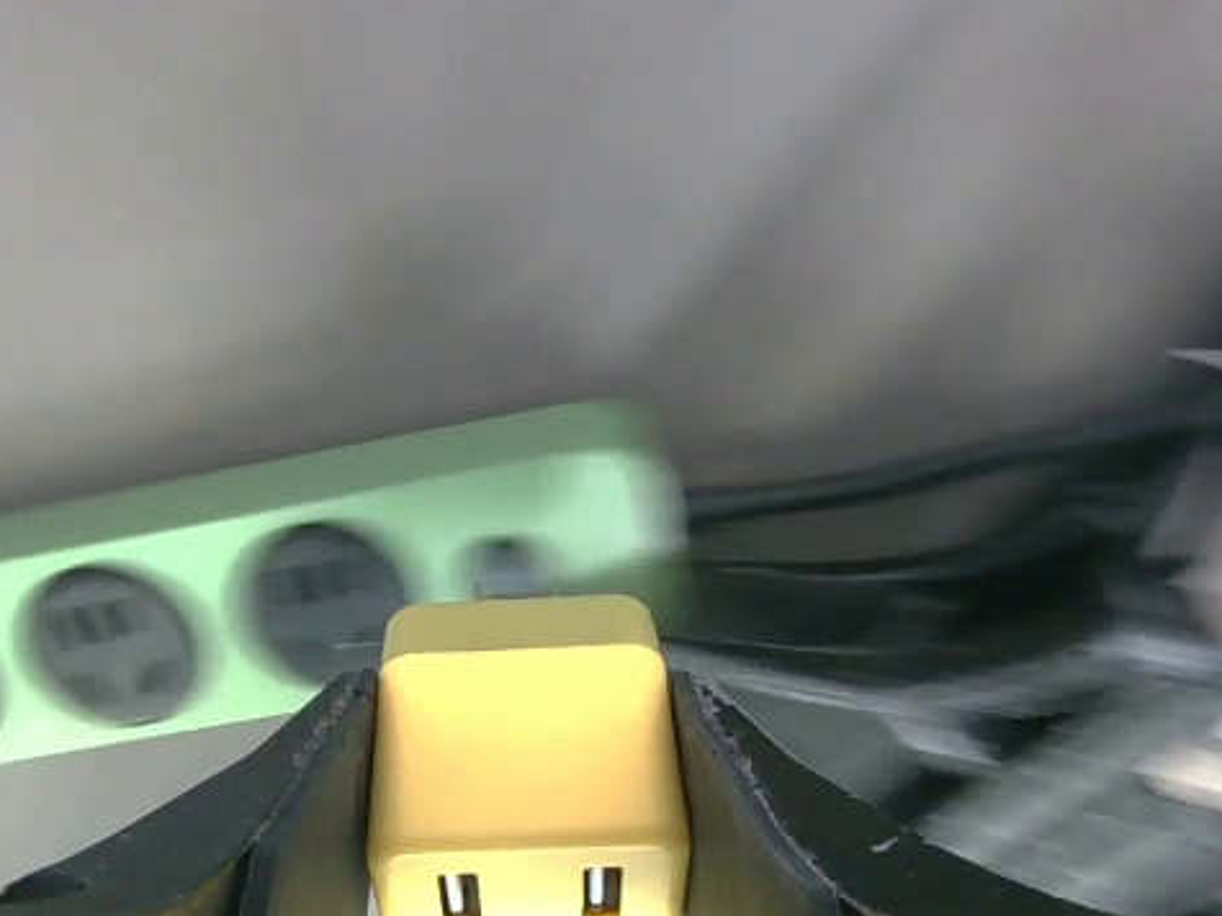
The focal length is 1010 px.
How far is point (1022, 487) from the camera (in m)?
0.227
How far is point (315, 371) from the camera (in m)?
0.222
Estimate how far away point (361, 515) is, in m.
0.202
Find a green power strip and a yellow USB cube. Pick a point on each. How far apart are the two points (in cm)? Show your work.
Green power strip: at (201, 600), depth: about 20.8 cm
Yellow USB cube: at (526, 793), depth: about 12.9 cm
Difference in the image plane: about 7.0 cm
Depth difference = 20.8 - 12.9 = 7.9 cm
Total distance = sqrt(difference in the image plane^2 + depth difference^2) = sqrt(7.0^2 + 7.9^2) = 10.6 cm
